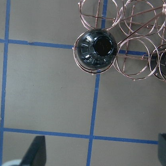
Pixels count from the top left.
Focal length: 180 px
> Is it a move to the right to line the TCP up with the basket at <137, 54>? Yes or no?
yes
> What's the remaining forward stroke to the basket at <137, 54>, in mm? Roughly is fine. Reply in plain English.
329 mm in the pointing direction.
> How far do you have to raise or lower the gripper, in its own frame, to point straight at the basket at <137, 54>, in mm? Roughly is fine. Reply in plain English.
Move 69 mm up.
